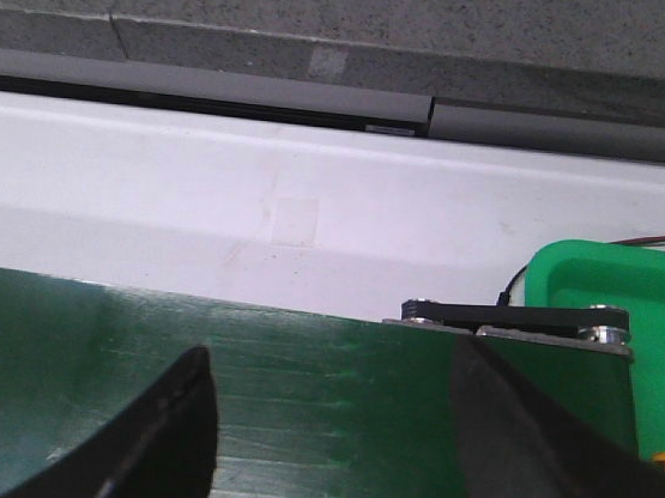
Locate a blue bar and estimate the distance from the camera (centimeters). I'd need a view that shows the blue bar, and this one doesn't.
